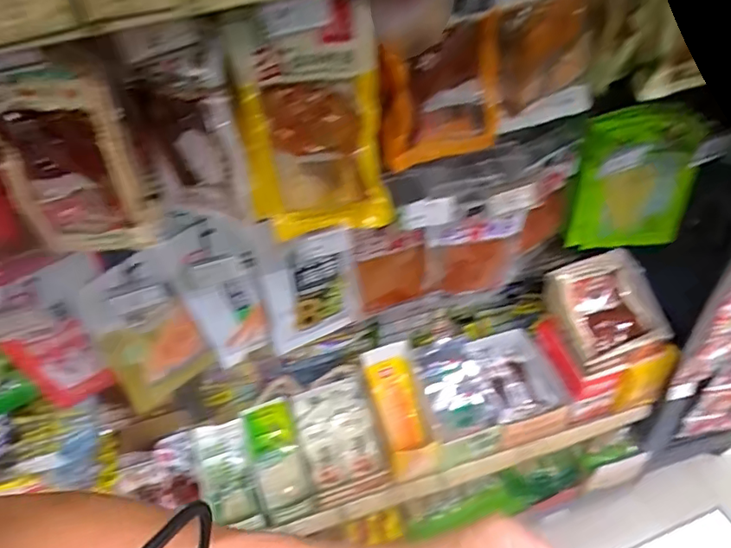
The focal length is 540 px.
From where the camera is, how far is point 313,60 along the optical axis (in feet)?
1.728

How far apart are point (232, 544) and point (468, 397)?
0.727 m

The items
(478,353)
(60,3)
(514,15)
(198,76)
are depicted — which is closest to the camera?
(60,3)

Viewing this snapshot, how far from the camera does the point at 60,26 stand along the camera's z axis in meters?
0.369

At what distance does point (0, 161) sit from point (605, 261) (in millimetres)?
969

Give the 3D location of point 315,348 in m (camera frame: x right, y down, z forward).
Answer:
(-0.106, 0.158, 1.134)

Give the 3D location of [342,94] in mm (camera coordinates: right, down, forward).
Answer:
(-24, -183, 548)

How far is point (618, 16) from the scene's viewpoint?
651mm

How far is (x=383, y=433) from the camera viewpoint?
1046 mm

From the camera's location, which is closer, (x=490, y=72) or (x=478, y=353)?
(x=490, y=72)

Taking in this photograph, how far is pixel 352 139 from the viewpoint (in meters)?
0.595

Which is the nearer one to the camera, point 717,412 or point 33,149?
point 33,149

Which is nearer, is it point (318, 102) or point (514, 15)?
point (318, 102)

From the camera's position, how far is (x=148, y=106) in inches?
22.75

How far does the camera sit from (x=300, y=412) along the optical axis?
3.412 ft

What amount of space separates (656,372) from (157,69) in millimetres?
1012

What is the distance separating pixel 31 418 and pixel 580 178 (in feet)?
3.248

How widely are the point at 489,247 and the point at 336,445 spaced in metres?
0.483

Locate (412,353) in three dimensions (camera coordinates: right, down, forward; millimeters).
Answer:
(92, 157, 1056)

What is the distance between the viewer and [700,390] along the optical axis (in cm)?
103.9

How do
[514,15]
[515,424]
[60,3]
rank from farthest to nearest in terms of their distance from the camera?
[515,424], [514,15], [60,3]

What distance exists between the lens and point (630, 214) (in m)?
0.935

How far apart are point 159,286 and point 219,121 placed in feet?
0.676
